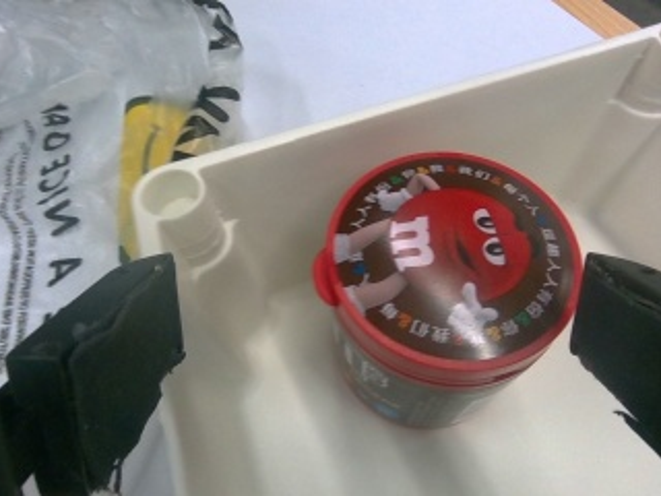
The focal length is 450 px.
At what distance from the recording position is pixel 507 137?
0.159m

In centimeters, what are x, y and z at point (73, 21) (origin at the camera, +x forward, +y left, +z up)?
(23.6, 13.5, 11.9)

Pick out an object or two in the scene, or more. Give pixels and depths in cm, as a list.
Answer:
- white plastic box (521, 102): 14.8 cm
- red-lidded candy tub (449, 257): 10.9 cm

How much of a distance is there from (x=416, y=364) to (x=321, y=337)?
0.260 ft

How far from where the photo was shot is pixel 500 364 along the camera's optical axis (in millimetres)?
98

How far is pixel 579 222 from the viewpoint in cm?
20.1

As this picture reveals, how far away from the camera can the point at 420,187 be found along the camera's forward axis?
0.122 m

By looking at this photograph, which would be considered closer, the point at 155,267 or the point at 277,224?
the point at 155,267

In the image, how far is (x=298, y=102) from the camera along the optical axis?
250 mm

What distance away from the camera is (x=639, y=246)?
18.7 centimetres

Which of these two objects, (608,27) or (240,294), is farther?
(608,27)

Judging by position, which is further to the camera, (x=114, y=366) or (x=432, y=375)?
(x=432, y=375)

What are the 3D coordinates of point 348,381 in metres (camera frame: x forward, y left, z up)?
(0.162, -0.006, -0.048)

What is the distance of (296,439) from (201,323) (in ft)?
0.196

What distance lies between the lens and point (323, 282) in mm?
116

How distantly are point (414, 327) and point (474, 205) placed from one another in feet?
0.123

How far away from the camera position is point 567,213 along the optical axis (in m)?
0.203

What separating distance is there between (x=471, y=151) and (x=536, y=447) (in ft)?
0.349
